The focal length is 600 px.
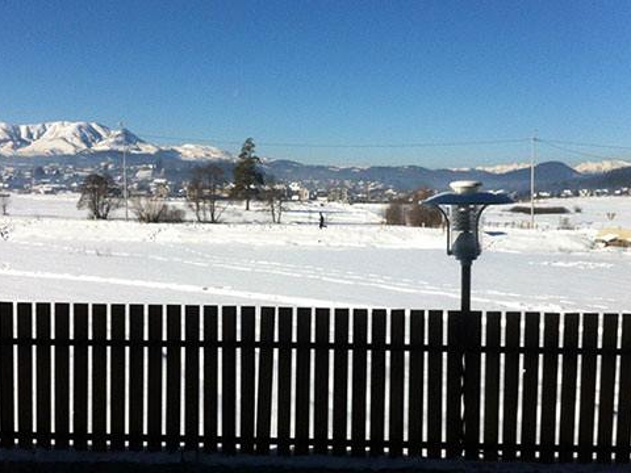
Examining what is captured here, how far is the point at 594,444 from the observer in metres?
4.43

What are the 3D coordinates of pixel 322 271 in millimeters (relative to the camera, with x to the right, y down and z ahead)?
(243, 1187, 20505)

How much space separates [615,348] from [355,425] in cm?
193

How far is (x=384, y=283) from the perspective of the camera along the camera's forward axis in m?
17.4

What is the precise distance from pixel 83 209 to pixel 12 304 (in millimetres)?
68750

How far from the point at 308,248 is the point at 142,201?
30.8 metres

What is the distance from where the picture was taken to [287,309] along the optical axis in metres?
4.29

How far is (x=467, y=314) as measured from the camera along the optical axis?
4304 mm

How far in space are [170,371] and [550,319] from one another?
278cm

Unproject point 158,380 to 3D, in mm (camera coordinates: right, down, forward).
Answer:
(-1171, 1073, 4473)

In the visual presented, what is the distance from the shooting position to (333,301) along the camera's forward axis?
539 inches

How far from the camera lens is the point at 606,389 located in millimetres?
4333

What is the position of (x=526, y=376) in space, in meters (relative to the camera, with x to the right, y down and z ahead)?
(1.52, 1.01, 4.35)

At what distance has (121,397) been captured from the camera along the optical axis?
177 inches

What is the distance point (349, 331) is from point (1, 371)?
8.54 ft

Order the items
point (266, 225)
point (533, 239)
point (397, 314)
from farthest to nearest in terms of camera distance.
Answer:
point (266, 225), point (533, 239), point (397, 314)

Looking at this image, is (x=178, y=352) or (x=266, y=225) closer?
(x=178, y=352)

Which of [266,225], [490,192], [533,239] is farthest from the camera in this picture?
[266,225]

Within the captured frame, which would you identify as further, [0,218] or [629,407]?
[0,218]

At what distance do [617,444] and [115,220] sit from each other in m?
55.3

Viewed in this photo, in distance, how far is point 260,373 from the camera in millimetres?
4425

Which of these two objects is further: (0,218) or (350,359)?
(0,218)

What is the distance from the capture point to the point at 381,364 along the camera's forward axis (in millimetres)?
4335
